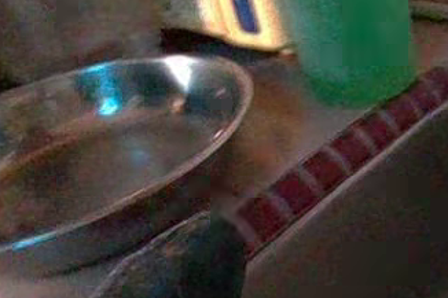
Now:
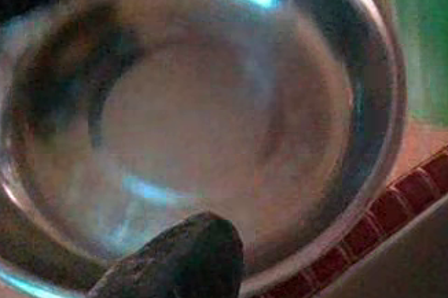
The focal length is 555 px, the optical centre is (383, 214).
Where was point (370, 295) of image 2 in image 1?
[284, 283]
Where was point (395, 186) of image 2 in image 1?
[301, 166]
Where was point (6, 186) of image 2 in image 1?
out of view
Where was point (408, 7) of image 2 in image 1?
out of view
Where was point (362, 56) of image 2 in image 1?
moved
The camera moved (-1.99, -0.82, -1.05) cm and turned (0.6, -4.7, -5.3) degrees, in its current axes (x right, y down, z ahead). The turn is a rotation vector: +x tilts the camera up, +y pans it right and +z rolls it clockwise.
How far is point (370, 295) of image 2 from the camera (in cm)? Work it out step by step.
Same point in image 1: (284, 283)
Lens distortion: small
With the camera's turn undone = (284, 283) rotated by (-0.6, 4.7, 5.3) degrees = (324, 281)
Shift in x = 324 - 370 = -46 px
Pixels from centre = 324 - 383 = -59 px
Depth = (focal length * move right - pixels from centre * move ahead) / shift = (555 * (-1.99) - (-59) * (-1.05)) / (-46) = (-1104.45 - 61.95) / (-46) = -1166.4 / (-46) = 25.4 cm
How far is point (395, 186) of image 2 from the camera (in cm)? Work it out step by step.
Same point in image 1: (301, 166)
Lens distortion: small
With the camera's turn undone = (301, 166) rotated by (-0.6, 4.7, 5.3) degrees = (352, 167)
Shift in x = 352 - 395 = -43 px
Pixels from centre = 352 - 383 = -31 px
Depth = (focal length * move right - pixels from centre * move ahead) / shift = (555 * (-1.99) - (-31) * (-1.05)) / (-43) = (-1104.45 - 32.55) / (-43) = -1137 / (-43) = 26.4 cm
